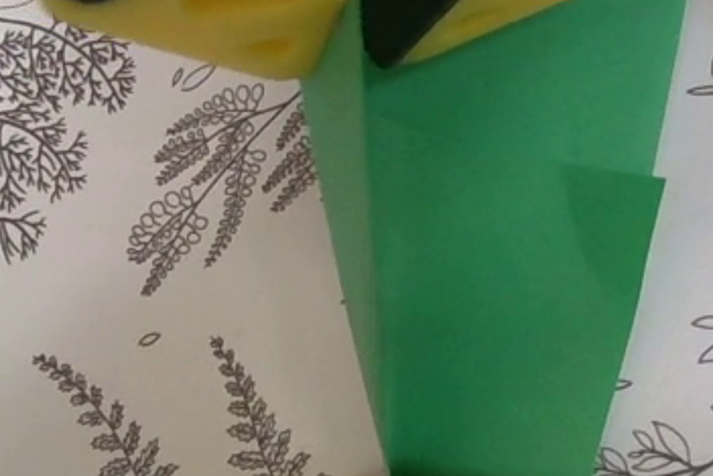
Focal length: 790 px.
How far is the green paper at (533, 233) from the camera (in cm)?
10.0
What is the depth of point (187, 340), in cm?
11.0
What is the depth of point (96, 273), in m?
0.116
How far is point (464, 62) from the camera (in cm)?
10.5
